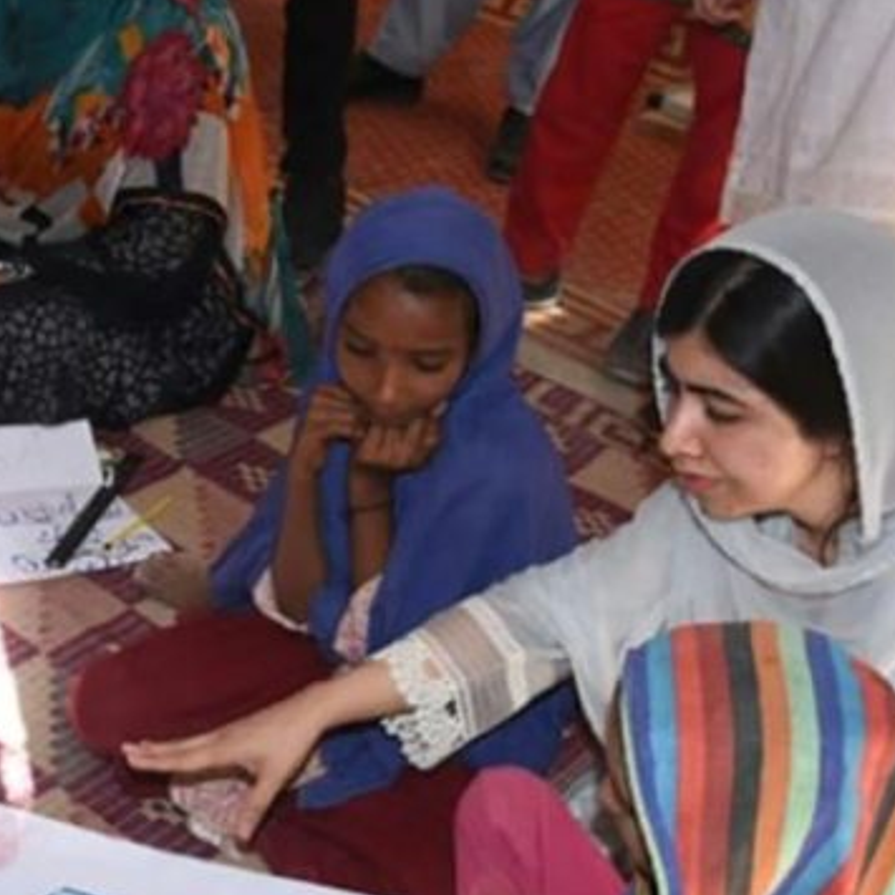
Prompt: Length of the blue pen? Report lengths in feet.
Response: 0.5 ft.

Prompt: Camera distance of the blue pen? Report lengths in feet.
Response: 9.0 ft.

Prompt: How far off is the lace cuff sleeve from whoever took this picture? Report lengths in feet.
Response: 7.3 ft.

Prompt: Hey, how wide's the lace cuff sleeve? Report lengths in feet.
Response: 0.4 ft.

